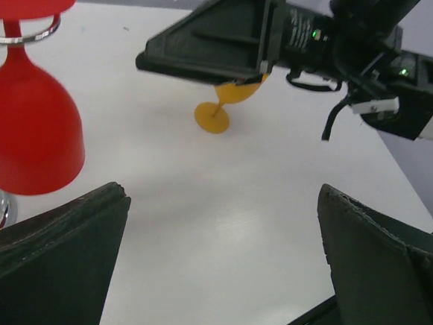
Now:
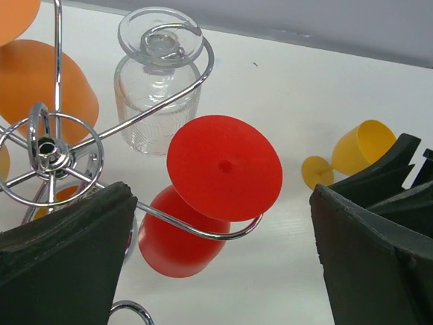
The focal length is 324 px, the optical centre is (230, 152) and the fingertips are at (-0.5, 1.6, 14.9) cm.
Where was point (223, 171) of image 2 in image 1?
out of view
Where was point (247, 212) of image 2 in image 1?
[41, 11]
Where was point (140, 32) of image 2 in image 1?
out of view
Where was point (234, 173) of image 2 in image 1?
out of view
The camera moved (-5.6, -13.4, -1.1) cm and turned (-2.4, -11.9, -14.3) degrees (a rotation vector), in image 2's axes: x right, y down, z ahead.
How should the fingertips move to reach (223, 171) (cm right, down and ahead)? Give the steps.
Same point in image 1: out of view, so can't triangulate
Estimated depth ~ 19.9 cm
Right of the camera = (x - centre x) * depth / focal length = (223 - 230) * 19.9 / 324 = -0.4 cm
Down from the camera = (y - centre y) * depth / focal length = (171 - 152) * 19.9 / 324 = 1.2 cm
Offset = (right, down, depth) - fingertips = (-0.4, 1.2, 19.9) - (-0.5, 1.6, 14.9) = (0.1, -0.4, 5.0) cm
Between the fingers? no
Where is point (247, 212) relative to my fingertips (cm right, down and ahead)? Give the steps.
Same point in image 1: (41, 11)
Lens distortion: small
Corrected for the turn = (41, 11) rotated by (2.4, 11.9, 14.3) degrees = (157, -25)
Disparity in y = -25 - 212 = -237 px
Pixels from centre = -25 - 152 = -177 px
Depth = (focal length * move down - pixels from centre * move ahead) / disparity = (324 * (-13.4) - (-177) * (-1.1)) / (-237) = (-4341.6 - 194.7) / (-237) = -4536.3 / (-237) = 19.1 cm
Right of the camera = (x - centre x) * depth / focal length = (247 - 230) * 19.1 / 324 = 1.0 cm
Down from the camera = (y - centre y) * depth / focal length = (212 - 152) * 19.1 / 324 = 3.5 cm
Offset = (right, down, depth) - fingertips = (1.0, 3.5, 19.1) - (-0.5, 1.6, 14.9) = (1.5, 1.9, 4.2) cm
Between the fingers? no
